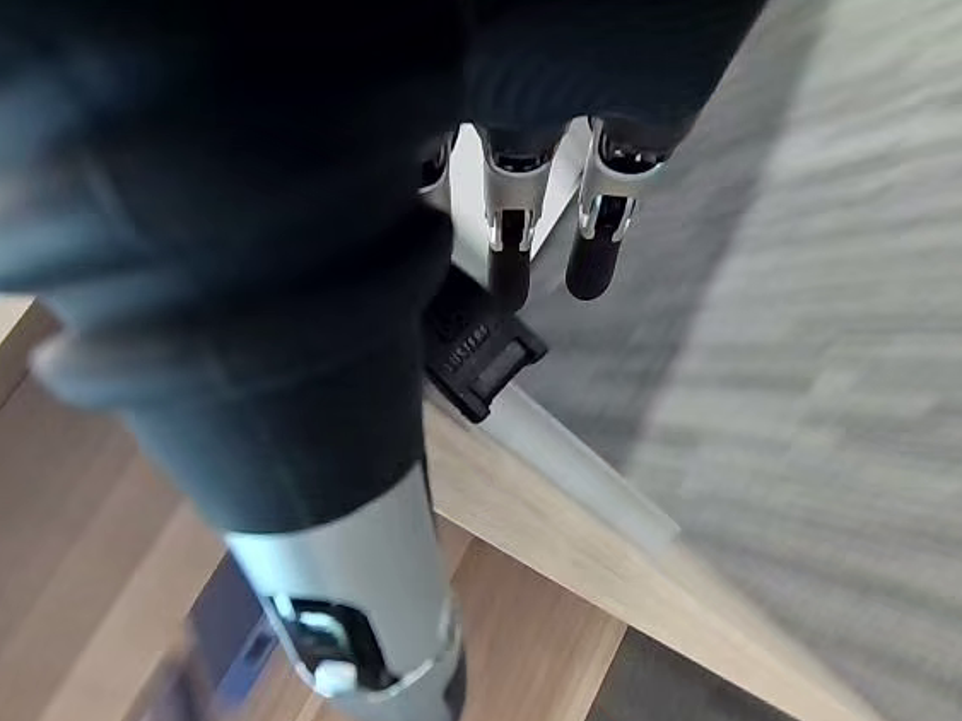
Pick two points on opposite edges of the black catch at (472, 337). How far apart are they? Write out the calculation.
True size ≈ 2.3 cm
Opposite edges: (432, 382), (500, 308)
Size in pixels = √((500 - 432)² + (382 - 308)²) = 100 px
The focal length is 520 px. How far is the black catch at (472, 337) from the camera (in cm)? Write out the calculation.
Distance = focal length × true size / size in pixels = 520 × 2.3 / 100 = 12.0 cm
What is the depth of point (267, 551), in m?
0.057
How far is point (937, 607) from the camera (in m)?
0.573
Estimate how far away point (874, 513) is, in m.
0.667
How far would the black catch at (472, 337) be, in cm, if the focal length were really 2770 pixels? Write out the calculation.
Distance = focal length × true size / size in pixels = 2770 × 2.3 / 100 = 63.7 cm
